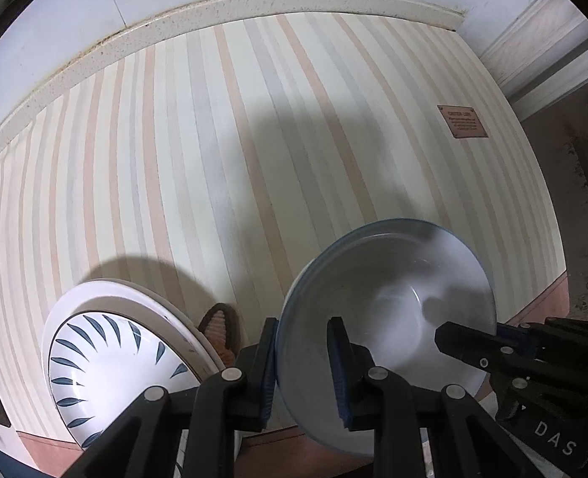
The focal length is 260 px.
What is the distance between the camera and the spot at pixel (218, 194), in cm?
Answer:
21.0 centimeters
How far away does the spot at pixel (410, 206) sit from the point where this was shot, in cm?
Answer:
22.3 centimeters
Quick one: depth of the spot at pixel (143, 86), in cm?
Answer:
22.2 centimeters
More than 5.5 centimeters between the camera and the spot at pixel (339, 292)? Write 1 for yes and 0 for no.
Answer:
1
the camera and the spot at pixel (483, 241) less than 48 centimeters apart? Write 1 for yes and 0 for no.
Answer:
1
